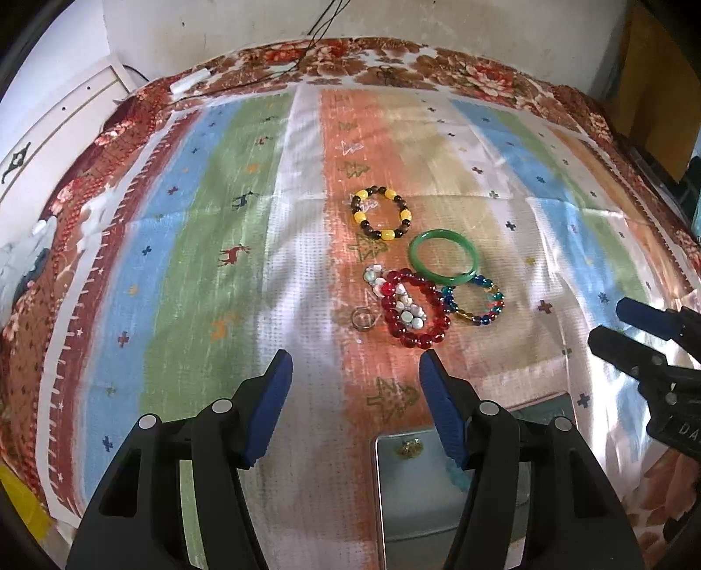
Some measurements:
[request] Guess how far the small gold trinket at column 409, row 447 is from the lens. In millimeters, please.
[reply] 178
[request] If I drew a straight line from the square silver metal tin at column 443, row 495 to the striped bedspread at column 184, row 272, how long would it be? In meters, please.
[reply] 0.321
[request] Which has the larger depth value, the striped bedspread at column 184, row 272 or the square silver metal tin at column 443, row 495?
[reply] striped bedspread
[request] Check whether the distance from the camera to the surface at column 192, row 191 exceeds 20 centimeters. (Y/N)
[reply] Y
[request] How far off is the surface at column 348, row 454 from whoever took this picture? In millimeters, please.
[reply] 175
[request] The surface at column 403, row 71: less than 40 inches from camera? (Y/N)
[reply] Y
